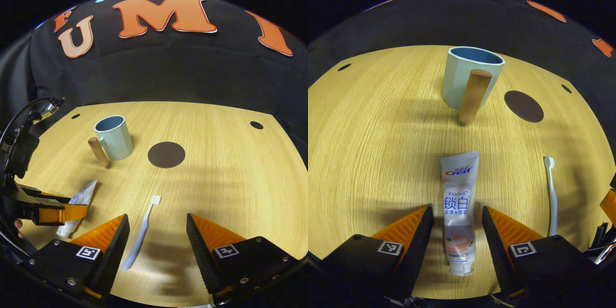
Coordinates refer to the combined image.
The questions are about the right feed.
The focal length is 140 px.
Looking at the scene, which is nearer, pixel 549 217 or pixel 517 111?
pixel 549 217

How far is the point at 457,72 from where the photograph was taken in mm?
152

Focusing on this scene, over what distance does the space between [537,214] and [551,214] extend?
31mm

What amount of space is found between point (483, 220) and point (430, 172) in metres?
0.09

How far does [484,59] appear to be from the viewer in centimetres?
17.5

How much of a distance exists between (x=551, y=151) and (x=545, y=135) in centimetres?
3.9

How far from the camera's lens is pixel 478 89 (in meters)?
0.13

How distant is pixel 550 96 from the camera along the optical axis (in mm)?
302

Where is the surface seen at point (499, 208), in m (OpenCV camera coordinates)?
(0.050, 0.081, 0.162)

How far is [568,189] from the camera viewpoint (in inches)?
7.50

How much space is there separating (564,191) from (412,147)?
10.56 inches

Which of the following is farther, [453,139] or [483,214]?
[453,139]

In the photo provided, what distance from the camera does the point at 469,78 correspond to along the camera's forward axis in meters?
0.12

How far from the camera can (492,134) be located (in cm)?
20.7

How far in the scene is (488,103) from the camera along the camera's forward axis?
0.23 metres

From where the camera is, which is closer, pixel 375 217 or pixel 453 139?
pixel 375 217

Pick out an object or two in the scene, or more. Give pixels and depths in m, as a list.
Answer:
- pale wood-grain desktop [356, 142]: 0.167 m
- tan wooden handle [471, 77]: 0.118 m
- white plastic toothpaste tube [458, 200]: 0.137 m

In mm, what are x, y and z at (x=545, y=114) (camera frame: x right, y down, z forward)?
(191, -102, 257)
